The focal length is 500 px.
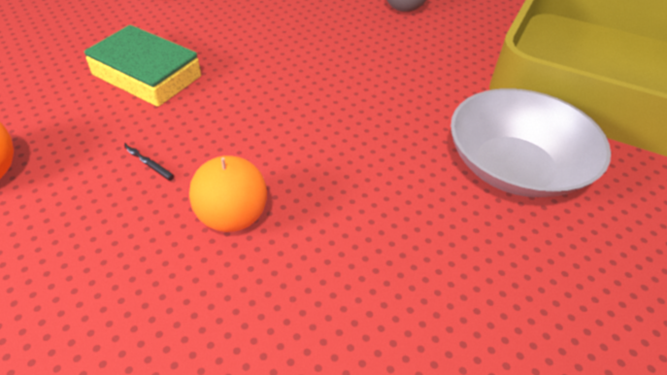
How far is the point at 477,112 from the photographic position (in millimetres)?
479

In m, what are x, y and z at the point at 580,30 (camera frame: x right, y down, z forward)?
(0.294, -0.187, 0.626)

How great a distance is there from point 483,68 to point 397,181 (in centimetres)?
20.7

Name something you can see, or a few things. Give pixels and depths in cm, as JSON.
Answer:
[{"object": "bowl", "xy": [529, 143], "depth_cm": 48.2}, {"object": "sponge", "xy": [144, 64], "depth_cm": 50.0}]

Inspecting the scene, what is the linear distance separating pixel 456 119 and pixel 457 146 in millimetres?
38

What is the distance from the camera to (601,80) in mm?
465

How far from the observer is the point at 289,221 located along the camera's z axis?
0.41 m

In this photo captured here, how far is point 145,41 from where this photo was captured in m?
0.53

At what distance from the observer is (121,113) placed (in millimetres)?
494

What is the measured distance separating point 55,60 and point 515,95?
0.49 metres

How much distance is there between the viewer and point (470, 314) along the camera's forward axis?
0.36 m

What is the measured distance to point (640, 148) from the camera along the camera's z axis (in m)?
0.49

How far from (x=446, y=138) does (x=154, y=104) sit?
290 mm

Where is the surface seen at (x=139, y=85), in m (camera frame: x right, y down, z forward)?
(-0.194, -0.102, 0.495)

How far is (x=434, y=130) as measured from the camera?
49.5 centimetres
